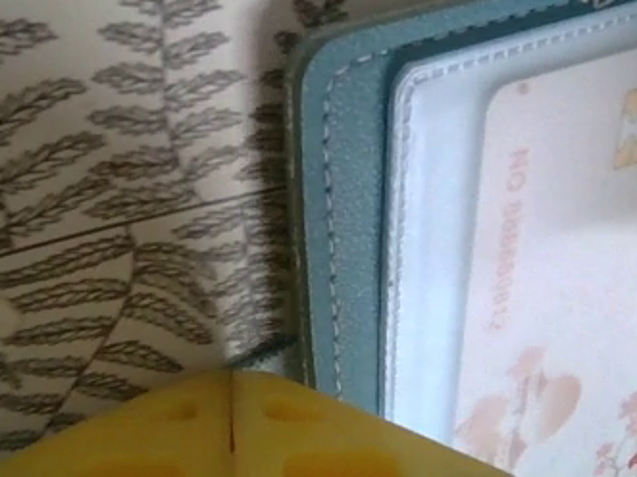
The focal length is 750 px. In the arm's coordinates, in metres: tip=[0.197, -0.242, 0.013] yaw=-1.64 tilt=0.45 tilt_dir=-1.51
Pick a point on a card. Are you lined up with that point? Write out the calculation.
Card: at (605, 247)
Going straight down, the gripper lands at: (223, 395)
Gap right in the image: about 0.054 m
Gap up in the image: about 0.013 m
Image right, in the arm's axes = (cos(yaw), sin(yaw)) = (cos(-1.64), sin(-1.64)) = (-0.069, -0.998)
Image up, in the arm's axes = (-sin(yaw), cos(yaw)) = (0.998, -0.069)
Move = gap right * image right + gap up * image up = 0.054 * (-0.069, -0.998) + 0.013 * (0.998, -0.069) = (0.009, -0.055) m
New position = tip + move = (0.197, -0.242) + (0.009, -0.055) = (0.206, -0.297) m
Distance to move = sqrt(0.009^2 + (-0.055)^2) = 0.056 m
Lined up (within 0.02 m)? 0.056 >= 0.02, so no
